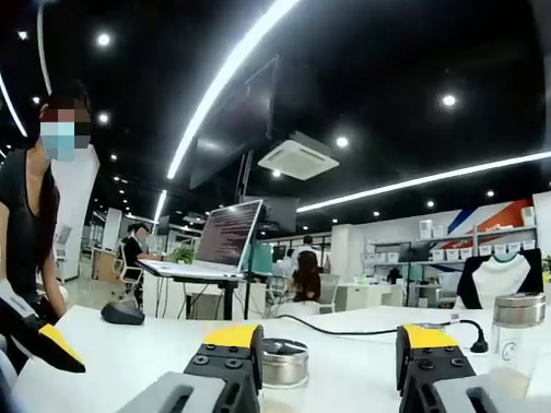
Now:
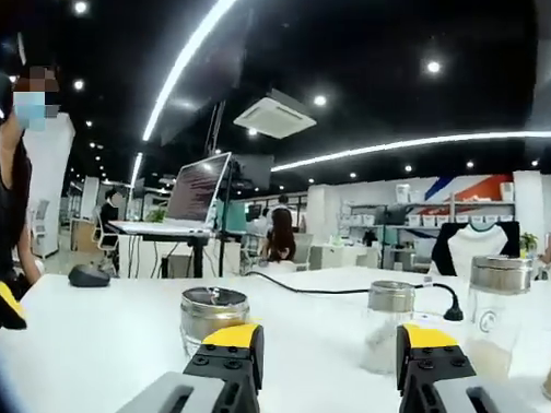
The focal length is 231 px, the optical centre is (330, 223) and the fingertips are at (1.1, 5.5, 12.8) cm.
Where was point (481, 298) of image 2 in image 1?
[503, 332]
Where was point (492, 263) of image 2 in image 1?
[511, 303]
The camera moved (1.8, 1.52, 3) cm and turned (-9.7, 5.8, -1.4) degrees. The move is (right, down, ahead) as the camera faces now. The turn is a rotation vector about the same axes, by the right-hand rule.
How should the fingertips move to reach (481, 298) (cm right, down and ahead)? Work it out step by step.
Match in image 1: (503, 332)
Lens distortion: too large to triangulate
Estimated depth ≈ 13.5 cm
Right of the camera ≈ 11.0 cm
Down from the camera ≈ 5.4 cm
From the fingertips = (right, down, depth) - fingertips = (11.0, 5.4, 13.5) - (1.1, 5.5, 12.8) = (9.9, -0.1, 0.7) cm
Would closing now pinch that exact spot? no
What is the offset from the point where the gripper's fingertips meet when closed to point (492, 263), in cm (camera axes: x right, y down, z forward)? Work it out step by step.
Match in image 1: (511, 303)
Lens distortion: too large to triangulate
Estimated depth ≈ 13.3 cm
Right of the camera ≈ 11.5 cm
Down from the camera ≈ 2.8 cm
From the fingertips = (right, down, depth) - fingertips = (11.5, 2.8, 13.3) - (1.1, 5.5, 12.8) = (10.4, -2.7, 0.5) cm
Would closing now pinch that exact spot? no
